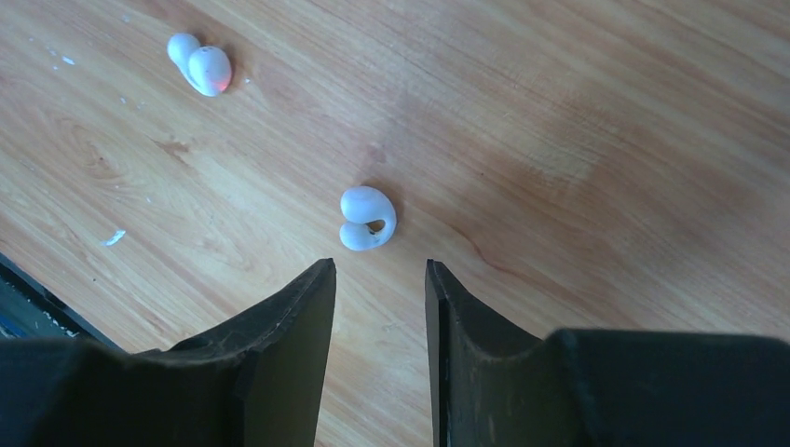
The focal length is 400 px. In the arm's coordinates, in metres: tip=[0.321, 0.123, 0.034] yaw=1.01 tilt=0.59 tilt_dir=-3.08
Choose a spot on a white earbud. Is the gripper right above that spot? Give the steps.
White earbud: at (366, 205)
Where the gripper would land: (397, 243)
Offset right in the image ≈ -0.009 m
Offset up in the image ≈ 0.019 m
Image right, in the arm's axes = (cos(yaw), sin(yaw)) = (cos(1.01), sin(1.01)) = (0.532, 0.847)
Image up, in the arm's axes = (-sin(yaw), cos(yaw)) = (-0.847, 0.532)
Move = offset right × image right + offset up × image up = -0.009 × (0.532, 0.847) + 0.019 × (-0.847, 0.532) = (-0.021, 0.002) m
Target = tip + move = (0.321, 0.123) + (-0.021, 0.002) = (0.300, 0.125) m
Length of the move = √((-0.021)² + 0.002²) = 0.021 m
Lined up (within 0.02 m)? 0.021 ≥ 0.02, so no
